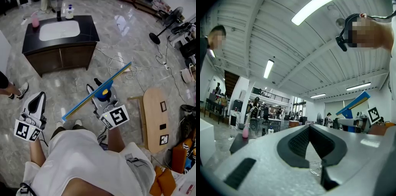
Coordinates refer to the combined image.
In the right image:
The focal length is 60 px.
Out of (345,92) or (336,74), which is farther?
(345,92)

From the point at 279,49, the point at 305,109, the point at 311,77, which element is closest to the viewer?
the point at 279,49

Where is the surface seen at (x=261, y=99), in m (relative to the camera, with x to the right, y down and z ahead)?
(-5.482, 0.206, 8.235)

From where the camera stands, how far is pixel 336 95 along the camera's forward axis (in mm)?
3970

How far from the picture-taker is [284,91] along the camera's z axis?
4248 millimetres

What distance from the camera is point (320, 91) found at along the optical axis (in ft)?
11.059

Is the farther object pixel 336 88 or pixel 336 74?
pixel 336 88

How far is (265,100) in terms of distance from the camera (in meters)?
8.099

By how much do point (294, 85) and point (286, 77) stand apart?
37.34 inches

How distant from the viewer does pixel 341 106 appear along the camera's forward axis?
12.111 ft

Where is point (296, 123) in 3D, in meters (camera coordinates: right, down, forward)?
(-0.097, 1.791, 3.829)

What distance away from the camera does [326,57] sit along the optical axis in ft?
4.757

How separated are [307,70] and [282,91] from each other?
262.8 centimetres

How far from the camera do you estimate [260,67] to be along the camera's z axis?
231.4cm

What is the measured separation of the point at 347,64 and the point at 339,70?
0.373 m

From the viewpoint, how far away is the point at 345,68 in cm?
158.2

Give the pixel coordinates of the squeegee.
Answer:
[353,105]

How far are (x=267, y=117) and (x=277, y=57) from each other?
12.368 feet
